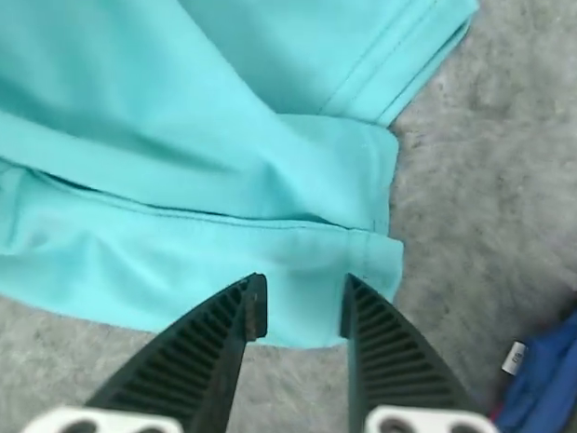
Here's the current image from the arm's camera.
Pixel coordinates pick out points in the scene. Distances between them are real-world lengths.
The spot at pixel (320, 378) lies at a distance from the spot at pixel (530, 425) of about 8.2 centimeters.
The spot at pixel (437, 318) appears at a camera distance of 18.0 centimeters.
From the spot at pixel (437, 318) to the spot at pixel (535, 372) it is 4.3 centimeters.
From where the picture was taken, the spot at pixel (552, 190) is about 17.2 centimeters away.
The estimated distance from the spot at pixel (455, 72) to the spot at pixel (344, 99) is 4.4 centimeters.
